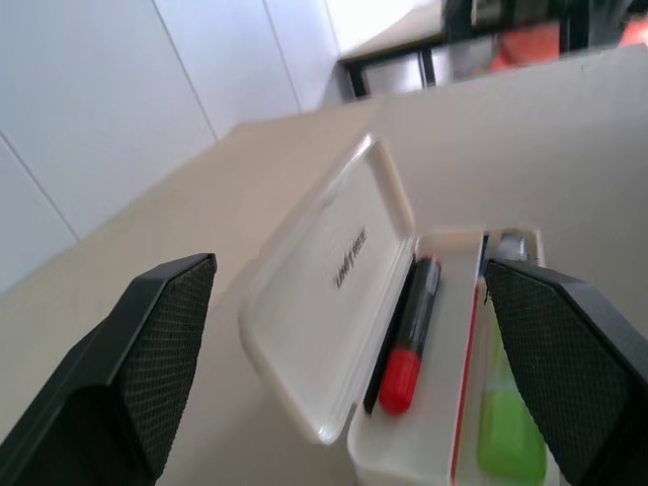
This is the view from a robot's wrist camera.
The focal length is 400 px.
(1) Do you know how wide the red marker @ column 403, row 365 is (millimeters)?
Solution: around 16 mm
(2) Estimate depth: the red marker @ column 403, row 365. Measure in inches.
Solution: around 8.3 in
